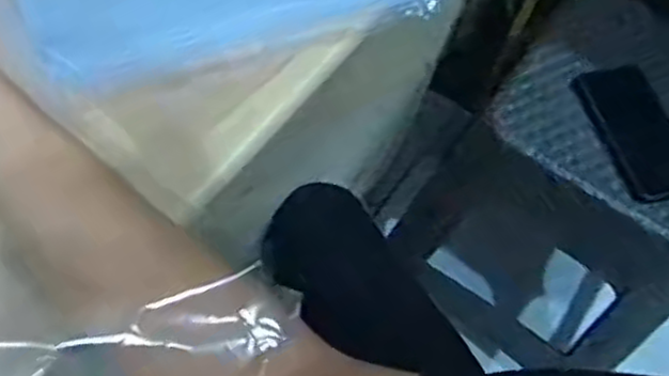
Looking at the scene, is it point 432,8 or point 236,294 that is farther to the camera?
point 432,8

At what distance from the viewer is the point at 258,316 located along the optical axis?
35.5cm

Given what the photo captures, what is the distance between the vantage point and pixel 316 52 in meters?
0.53

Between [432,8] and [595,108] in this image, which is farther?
[595,108]

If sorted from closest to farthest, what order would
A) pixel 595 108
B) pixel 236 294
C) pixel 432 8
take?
1. pixel 236 294
2. pixel 432 8
3. pixel 595 108

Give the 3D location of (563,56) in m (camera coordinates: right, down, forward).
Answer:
(0.257, -0.149, 0.892)

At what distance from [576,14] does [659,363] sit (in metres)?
0.58

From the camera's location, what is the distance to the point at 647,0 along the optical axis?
1.11 metres

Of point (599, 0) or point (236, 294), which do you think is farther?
point (599, 0)

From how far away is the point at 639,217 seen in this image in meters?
0.80

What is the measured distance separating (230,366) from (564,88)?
0.62 metres

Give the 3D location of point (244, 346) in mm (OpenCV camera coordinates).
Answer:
(-40, 70, 343)

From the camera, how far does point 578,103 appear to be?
2.768 feet

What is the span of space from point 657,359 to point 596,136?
63.9cm

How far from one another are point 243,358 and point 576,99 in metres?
0.61

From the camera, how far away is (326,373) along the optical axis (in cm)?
34.2

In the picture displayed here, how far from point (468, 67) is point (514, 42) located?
101 millimetres

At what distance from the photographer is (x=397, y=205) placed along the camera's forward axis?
3.865ft

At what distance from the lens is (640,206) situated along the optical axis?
80.4 centimetres

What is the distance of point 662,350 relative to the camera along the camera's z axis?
1323mm

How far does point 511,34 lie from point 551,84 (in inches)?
17.81

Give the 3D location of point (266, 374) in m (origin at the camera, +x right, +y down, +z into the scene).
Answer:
(-0.030, 0.081, 0.339)

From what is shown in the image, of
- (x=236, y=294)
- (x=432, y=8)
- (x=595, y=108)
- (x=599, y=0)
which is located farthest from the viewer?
(x=599, y=0)
